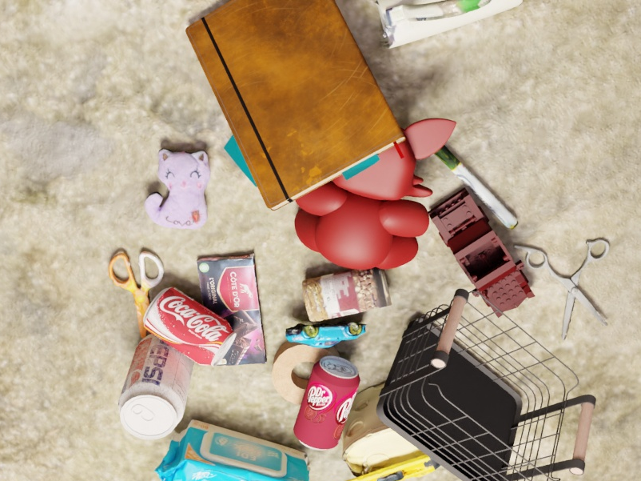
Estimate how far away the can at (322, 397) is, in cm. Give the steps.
Edges: (342, 357), (312, 449)
Real size across the view ≈ 12.5 cm
Apparent size = sqrt((342 - 312)^2 + (449 - 357)^2) = 97 px
Focal length ≈ 730 px
Distance from the camera = focal length * real size / apparent size = 730 * 12.5 / 97 = 94.1 cm
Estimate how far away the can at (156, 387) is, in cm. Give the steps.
Edges: (169, 346), (139, 438)
Real size across the view ≈ 12.1 cm
Apparent size = sqrt((169 - 139)^2 + (438 - 346)^2) = 97 px
Distance from the camera = focal length * real size / apparent size = 730 * 12.1 / 97 = 91.1 cm
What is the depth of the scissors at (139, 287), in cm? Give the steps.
Edges: (161, 259), (140, 337)
Real size across the view ≈ 10.3 cm
Apparent size = sqrt((161 - 140)^2 + (337 - 259)^2) = 81 px
Distance from the camera = focal length * real size / apparent size = 730 * 10.3 / 81 = 92.8 cm
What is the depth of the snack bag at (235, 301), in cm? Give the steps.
Edges: (224, 254), (238, 364)
Real size across the view ≈ 14.4 cm
Apparent size = sqrt((238 - 224)^2 + (364 - 254)^2) = 111 px
Distance from the camera = focal length * real size / apparent size = 730 * 14.4 / 111 = 94.7 cm
